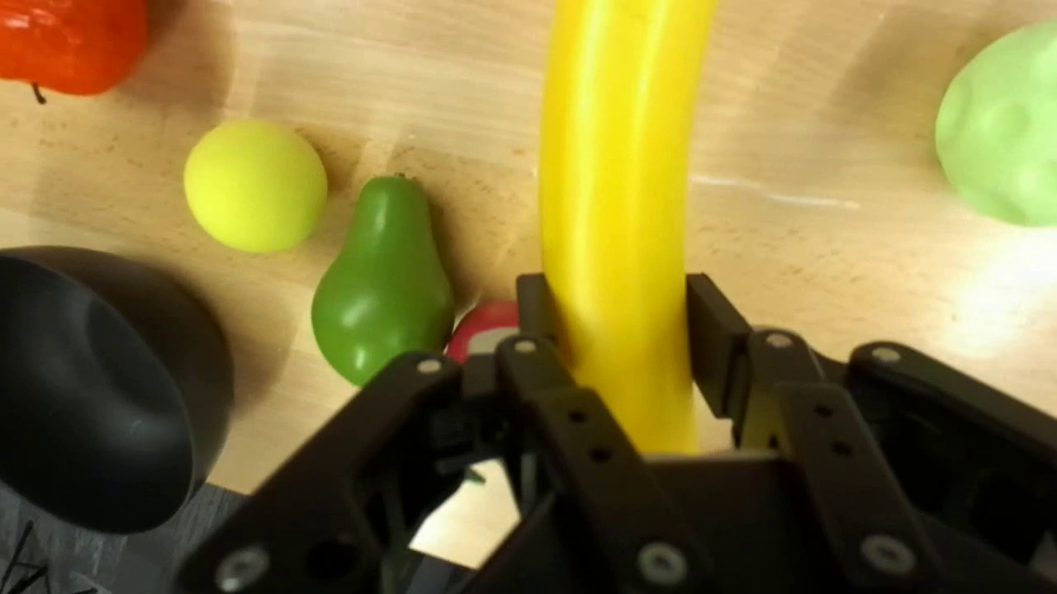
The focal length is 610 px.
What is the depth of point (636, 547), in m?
0.070
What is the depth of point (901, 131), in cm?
23.3
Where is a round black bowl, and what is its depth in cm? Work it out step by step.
Position in the image: (116, 357)
Opposite edges: (116, 256), (116, 532)
Size in the image = 532 - 256 = 276 px
Physical size ≈ 15.8 cm
Depth = focal length × physical size / size in the image = 610 × 15.8 / 276 = 34.9 cm
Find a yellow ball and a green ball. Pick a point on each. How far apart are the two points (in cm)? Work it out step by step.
Yellow ball: at (254, 174), depth ≈ 25.0 cm
Green ball: at (996, 122), depth ≈ 18.4 cm
Offset in the image plane ≈ 25.5 cm
Depth offset = 25.0 - 18.4 = 6.6 cm
Straight-line distance = √(offset in the image plane² + depth offset²) = √(25.5² + 6.6²) = 26.3 cm
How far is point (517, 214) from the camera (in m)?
0.284
